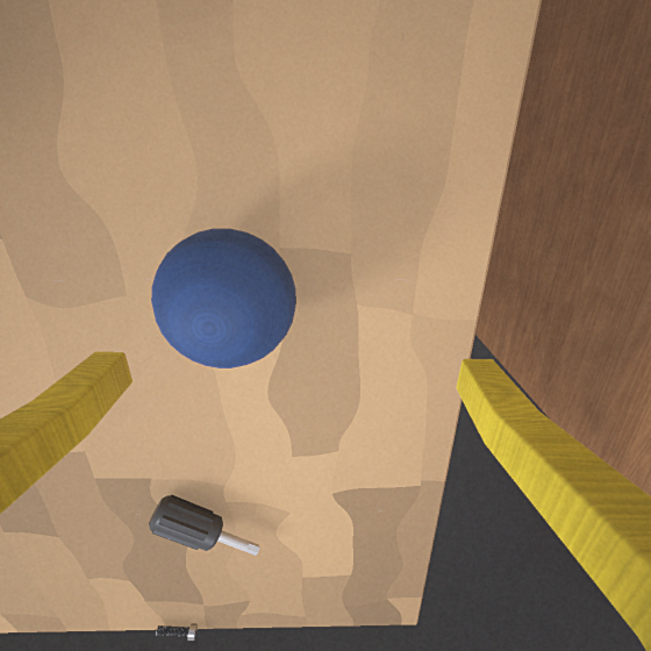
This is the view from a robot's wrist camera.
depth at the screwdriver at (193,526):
26.4 centimetres
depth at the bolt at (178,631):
34.7 centimetres
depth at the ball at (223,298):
14.3 centimetres
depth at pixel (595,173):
55.1 centimetres
